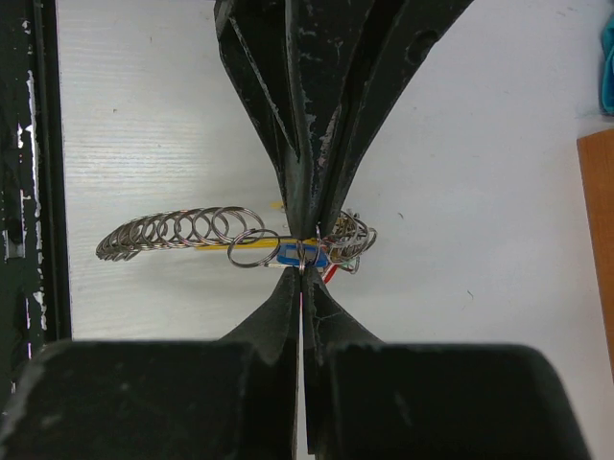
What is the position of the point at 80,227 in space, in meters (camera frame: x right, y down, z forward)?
(-0.150, -0.002, 0.246)

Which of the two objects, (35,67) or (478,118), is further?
(478,118)

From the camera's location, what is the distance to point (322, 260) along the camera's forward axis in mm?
151

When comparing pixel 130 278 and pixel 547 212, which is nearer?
pixel 130 278

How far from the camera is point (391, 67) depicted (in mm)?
95

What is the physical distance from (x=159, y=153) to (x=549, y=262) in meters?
0.348

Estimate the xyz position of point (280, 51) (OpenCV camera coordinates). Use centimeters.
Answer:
(-0.8, -5.3, 11.0)

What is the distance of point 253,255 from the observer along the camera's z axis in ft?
0.900

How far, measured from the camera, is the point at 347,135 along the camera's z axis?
0.110m

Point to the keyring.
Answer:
[230,251]

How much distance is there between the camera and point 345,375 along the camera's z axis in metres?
0.033

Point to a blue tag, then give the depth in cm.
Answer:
(288, 255), 14.9 cm

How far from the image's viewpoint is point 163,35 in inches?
10.49

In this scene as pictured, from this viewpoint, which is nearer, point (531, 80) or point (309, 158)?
point (309, 158)

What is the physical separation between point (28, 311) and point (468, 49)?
40.0 centimetres

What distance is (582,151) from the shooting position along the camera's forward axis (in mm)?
357

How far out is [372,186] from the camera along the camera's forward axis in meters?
0.302

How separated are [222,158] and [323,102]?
0.617 ft

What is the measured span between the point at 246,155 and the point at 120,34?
120 mm
